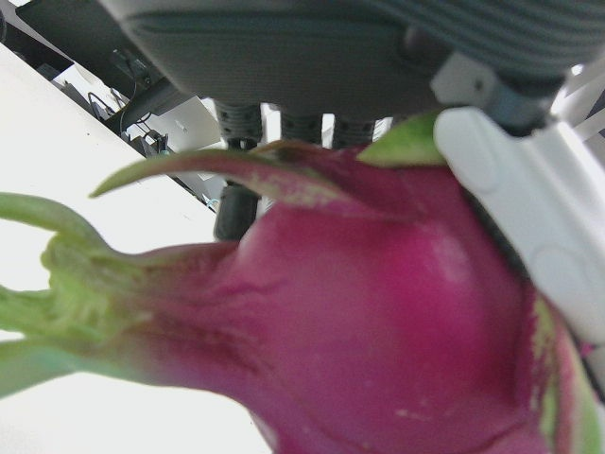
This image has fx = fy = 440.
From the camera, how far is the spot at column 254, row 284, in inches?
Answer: About 4.0 inches from the camera.
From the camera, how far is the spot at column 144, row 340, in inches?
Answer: About 4.5 inches from the camera.
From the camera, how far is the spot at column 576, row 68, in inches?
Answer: About 2.9 inches from the camera.
